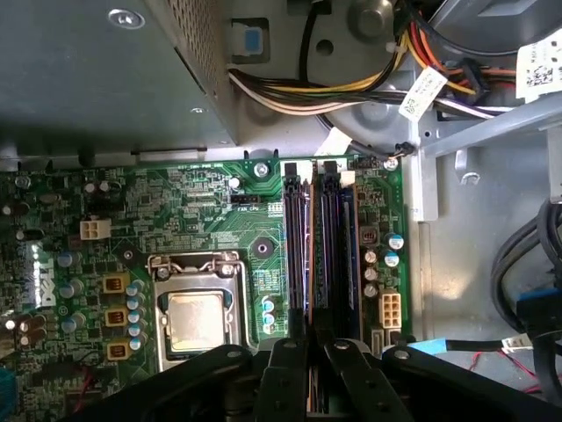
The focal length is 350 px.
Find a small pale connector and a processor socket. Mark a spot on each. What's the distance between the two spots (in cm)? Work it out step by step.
Small pale connector: pixel (389, 310), depth ~ 18.5 cm
Processor socket: pixel (196, 316), depth ~ 19.0 cm
Difference in the image plane ~ 10.4 cm
Depth difference = 19.0 - 18.5 = 0.5 cm
Total distance = sqrt(difference in the image plane**2 + depth difference**2) = sqrt(10.4**2 + 0.5**2) = 10.4 cm
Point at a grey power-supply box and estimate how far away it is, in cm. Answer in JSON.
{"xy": [97, 78], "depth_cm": 9.2}
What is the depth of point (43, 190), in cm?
19.2
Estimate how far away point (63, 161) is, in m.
0.197
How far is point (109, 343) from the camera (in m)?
0.190
